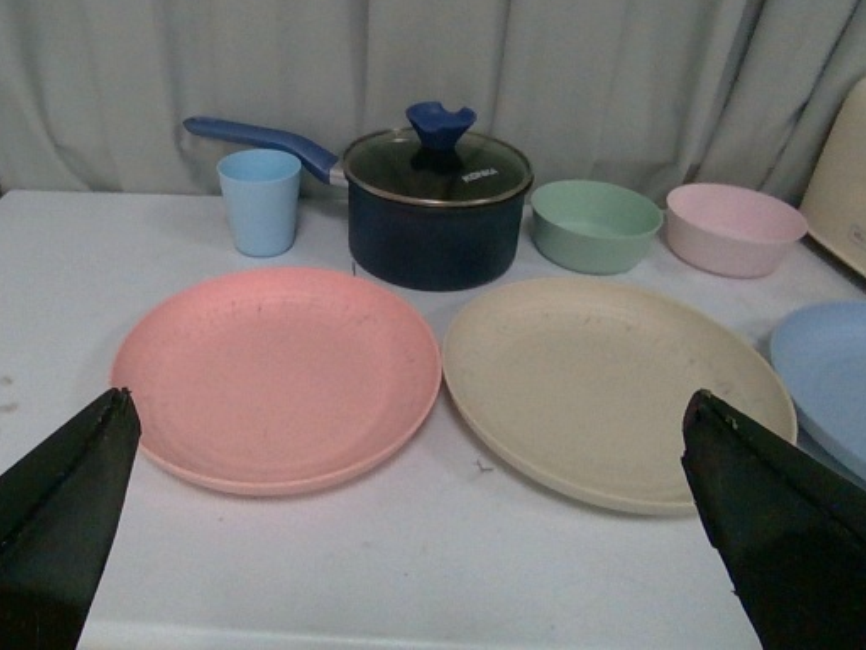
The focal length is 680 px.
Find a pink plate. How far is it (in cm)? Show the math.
Pixel: (276, 373)
Edges: (110, 381), (440, 381)
Span in pixels = 440 − 110 = 330 px
Real span ≈ 21.8 cm
Distance = focal length × real span / span in pixels = 680 × 21.8 / 330 = 44.9 cm
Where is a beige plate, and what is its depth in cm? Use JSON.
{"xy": [614, 386], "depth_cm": 47.4}
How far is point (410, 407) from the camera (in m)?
0.441
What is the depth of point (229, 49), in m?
0.633
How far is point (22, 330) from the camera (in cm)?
54.6
